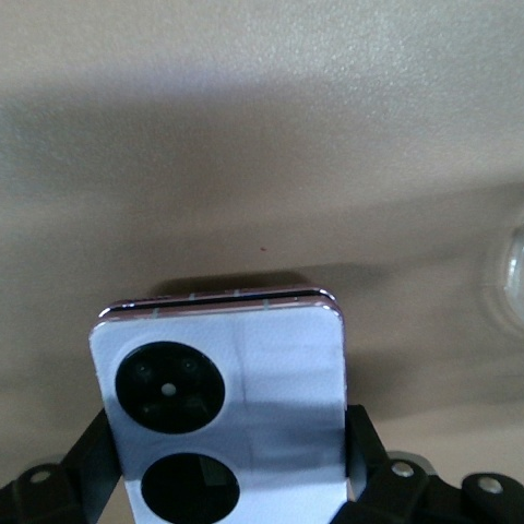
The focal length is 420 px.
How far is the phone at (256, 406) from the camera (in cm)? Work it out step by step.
Physical size ≈ 7.5 cm
Endpoints: (106, 410), (345, 404)
Apparent size = √((345 − 106)² + (410 − 404)²) = 239 px
Distance from the camera = focal length × physical size / apparent size = 420 × 7.5 / 239 = 13.2 cm
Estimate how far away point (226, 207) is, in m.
0.14
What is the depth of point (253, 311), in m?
0.12
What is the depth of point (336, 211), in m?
0.14
